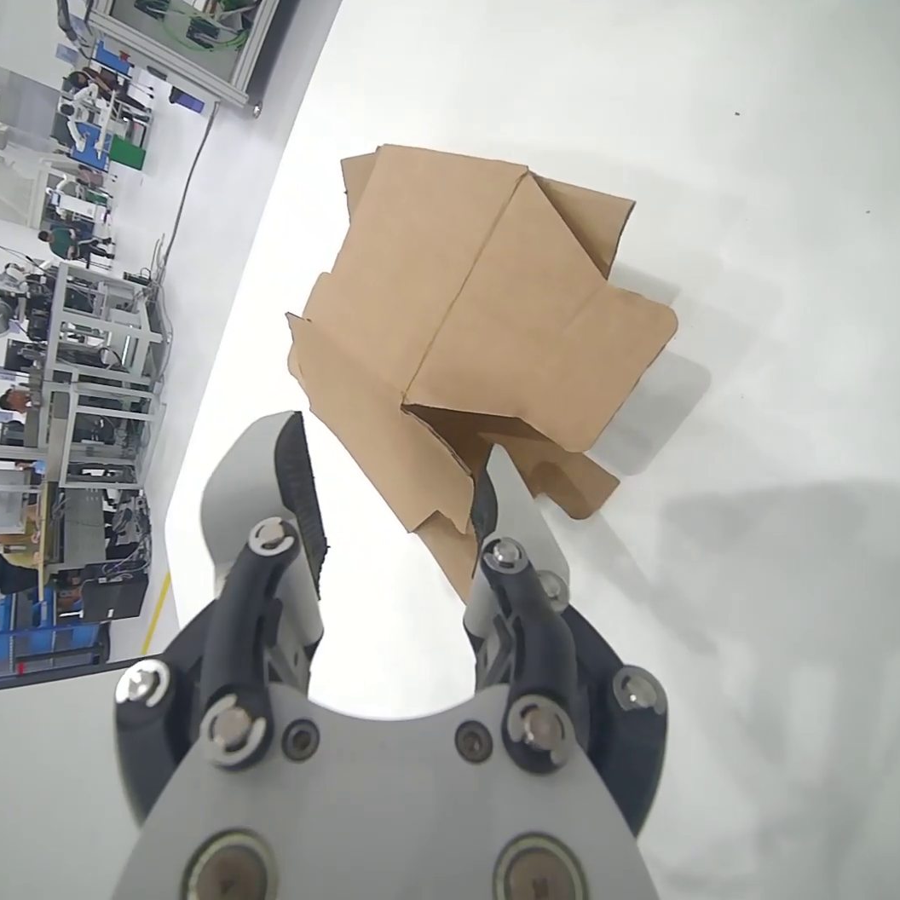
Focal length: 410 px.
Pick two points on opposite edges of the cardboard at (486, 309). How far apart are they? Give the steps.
Real size ≈ 14.1 cm
Endpoints: (409, 530), (534, 174)
Size in the image = sqrt((534 - 409)^2 + (530 - 174)^2) = 377 px
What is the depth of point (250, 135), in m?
2.290
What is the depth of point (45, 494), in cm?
321.9
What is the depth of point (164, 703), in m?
0.064
